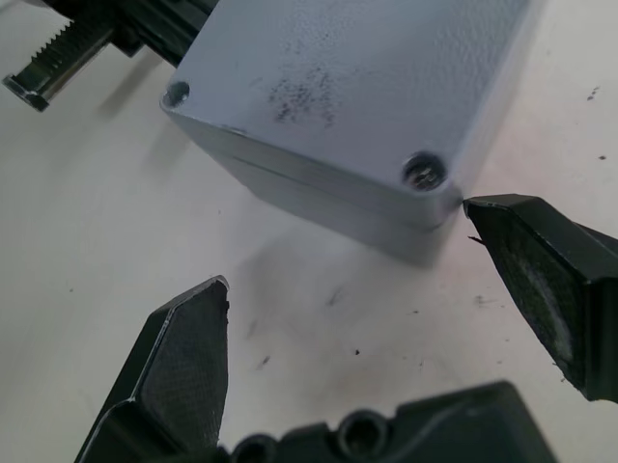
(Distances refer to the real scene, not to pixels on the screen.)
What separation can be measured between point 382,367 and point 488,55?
9.3 centimetres

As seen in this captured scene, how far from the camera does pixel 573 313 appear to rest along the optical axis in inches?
2.60

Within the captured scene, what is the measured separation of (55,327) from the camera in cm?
16.4

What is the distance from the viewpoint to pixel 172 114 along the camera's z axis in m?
0.10

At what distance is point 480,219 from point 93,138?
0.603ft

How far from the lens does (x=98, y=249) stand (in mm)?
169

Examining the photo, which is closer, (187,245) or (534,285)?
(534,285)

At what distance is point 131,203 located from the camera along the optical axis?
0.561 ft

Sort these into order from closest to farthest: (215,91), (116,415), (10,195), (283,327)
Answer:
1. (116,415)
2. (215,91)
3. (283,327)
4. (10,195)

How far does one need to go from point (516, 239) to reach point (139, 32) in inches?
5.75

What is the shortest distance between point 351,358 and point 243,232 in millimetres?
63

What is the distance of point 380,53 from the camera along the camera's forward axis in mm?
85

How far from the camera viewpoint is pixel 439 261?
5.00 inches

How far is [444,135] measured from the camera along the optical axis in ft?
0.25

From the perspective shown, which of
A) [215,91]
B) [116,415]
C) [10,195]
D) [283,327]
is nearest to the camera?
[116,415]

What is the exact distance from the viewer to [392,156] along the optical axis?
76 millimetres

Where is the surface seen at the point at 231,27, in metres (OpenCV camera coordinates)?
(-0.021, -0.053, 0.099)

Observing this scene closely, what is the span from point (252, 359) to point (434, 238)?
0.08 meters

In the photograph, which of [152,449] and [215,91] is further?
[215,91]

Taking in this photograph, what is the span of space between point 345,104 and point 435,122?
0.77 inches

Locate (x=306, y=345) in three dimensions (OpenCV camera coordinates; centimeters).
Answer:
(-0.1, 4.1, 13.0)

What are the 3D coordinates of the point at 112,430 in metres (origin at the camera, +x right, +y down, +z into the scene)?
(-0.033, 0.034, 0.063)

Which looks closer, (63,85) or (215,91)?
(215,91)
